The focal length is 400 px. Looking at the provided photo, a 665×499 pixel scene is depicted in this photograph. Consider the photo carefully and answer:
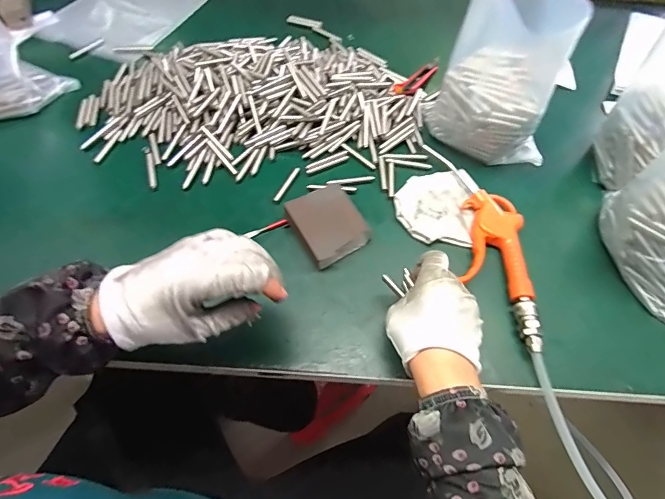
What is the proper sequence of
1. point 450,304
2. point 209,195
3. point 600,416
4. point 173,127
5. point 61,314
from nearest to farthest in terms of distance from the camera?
point 61,314
point 450,304
point 209,195
point 173,127
point 600,416

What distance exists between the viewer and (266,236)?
1.515 ft

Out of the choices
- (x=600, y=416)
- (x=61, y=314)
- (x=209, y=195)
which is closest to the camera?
(x=61, y=314)

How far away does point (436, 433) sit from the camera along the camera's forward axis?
0.268 metres

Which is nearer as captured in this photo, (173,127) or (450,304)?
(450,304)

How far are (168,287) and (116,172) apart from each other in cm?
31.2

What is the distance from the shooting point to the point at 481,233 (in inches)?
17.22

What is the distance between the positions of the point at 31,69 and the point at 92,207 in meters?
0.253

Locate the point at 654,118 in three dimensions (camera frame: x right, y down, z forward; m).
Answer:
(0.372, -0.151, 0.432)

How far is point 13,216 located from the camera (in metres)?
0.505

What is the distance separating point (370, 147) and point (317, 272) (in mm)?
202

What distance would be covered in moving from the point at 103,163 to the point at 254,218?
219mm

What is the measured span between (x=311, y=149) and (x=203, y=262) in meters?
0.283

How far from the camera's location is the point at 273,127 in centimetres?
53.5

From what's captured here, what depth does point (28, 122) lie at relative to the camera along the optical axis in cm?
57.0

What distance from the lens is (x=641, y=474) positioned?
1.031m

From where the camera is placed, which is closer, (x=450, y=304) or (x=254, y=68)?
(x=450, y=304)

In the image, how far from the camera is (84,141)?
54.1 centimetres

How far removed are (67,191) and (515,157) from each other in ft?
1.884

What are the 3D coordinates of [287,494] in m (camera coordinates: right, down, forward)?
(-0.054, 0.301, 0.502)

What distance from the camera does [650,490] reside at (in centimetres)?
100.5

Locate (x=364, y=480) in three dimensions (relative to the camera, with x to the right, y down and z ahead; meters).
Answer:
(0.042, 0.289, 0.504)
